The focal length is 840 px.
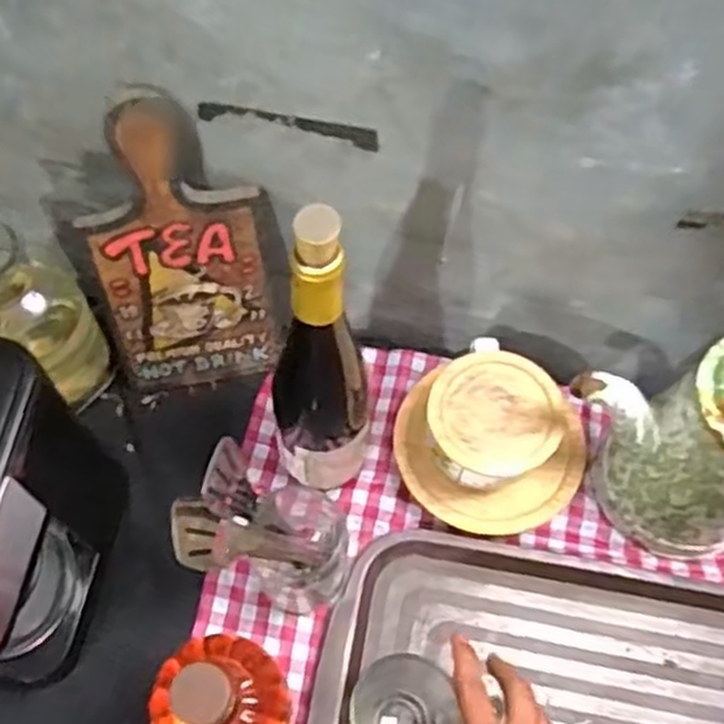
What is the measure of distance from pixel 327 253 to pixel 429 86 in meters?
0.146

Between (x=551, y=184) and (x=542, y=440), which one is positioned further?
(x=542, y=440)

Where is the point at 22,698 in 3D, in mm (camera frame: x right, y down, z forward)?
(-262, 260, 620)

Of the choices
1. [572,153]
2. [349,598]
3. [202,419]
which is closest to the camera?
[572,153]

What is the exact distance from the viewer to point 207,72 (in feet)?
1.758

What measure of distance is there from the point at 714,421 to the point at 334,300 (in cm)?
26.4

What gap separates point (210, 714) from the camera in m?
0.445

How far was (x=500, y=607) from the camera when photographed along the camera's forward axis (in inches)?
26.76

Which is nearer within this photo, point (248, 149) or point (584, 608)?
point (248, 149)

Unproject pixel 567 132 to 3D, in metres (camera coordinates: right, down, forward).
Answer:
(0.122, -0.137, 0.523)

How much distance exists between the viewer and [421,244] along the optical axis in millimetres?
660

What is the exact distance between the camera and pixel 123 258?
63.9 centimetres

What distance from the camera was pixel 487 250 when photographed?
64.5cm

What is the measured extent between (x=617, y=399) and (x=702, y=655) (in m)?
0.248

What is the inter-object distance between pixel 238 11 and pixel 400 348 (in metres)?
0.360

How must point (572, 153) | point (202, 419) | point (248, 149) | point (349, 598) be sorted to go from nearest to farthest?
1. point (572, 153)
2. point (248, 149)
3. point (349, 598)
4. point (202, 419)

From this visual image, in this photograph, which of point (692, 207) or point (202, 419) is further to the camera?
point (202, 419)

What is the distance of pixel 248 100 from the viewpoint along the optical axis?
0.552 m

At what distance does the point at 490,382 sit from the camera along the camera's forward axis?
0.652 m

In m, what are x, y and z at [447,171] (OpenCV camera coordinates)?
(0.056, -0.128, 0.579)

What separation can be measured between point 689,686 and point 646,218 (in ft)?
1.199

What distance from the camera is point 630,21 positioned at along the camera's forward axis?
0.445 m

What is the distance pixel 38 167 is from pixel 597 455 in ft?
1.719
